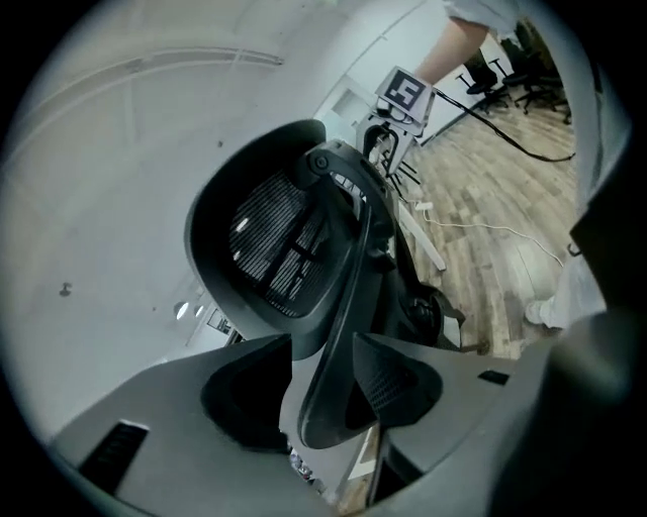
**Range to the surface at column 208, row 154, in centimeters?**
~232.1 cm

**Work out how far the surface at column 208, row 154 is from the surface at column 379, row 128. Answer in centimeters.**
~372.2 cm

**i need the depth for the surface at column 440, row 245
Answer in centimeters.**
~110.1 cm

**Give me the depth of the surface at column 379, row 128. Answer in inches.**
~9.0 in

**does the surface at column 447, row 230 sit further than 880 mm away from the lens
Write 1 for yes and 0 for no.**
1

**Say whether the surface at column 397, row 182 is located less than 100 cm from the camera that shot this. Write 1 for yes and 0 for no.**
0

